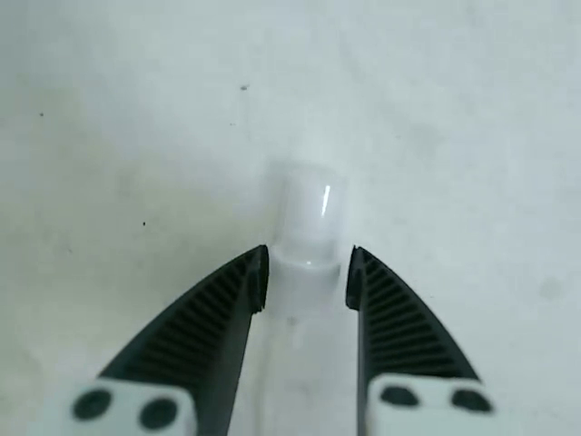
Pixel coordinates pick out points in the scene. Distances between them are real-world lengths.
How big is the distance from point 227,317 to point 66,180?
0.277 feet

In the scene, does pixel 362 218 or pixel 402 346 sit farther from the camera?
pixel 362 218

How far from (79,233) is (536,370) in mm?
187

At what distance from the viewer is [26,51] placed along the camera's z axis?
0.13m

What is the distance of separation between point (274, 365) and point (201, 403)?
93 mm

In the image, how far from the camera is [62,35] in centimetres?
13.1

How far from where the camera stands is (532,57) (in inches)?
5.34

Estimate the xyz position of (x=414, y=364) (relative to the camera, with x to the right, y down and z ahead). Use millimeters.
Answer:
(25, 31, 88)

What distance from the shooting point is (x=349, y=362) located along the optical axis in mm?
170

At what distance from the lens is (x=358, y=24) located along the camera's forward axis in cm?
13.1

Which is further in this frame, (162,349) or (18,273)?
(18,273)

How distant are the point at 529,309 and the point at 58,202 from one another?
181 millimetres

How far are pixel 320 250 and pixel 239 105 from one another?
0.192 feet

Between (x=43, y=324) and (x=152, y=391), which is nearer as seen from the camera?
(x=152, y=391)

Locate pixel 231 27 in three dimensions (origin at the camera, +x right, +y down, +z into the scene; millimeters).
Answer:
(-22, -61, 132)

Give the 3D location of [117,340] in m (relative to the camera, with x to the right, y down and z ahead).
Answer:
(-0.072, 0.048, 0.162)

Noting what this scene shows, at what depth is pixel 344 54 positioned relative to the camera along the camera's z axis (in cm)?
13.4

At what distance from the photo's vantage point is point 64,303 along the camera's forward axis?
158 mm

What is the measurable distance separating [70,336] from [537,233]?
0.18 metres

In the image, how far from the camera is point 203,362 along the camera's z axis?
92 millimetres

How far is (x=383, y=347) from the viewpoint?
0.308ft
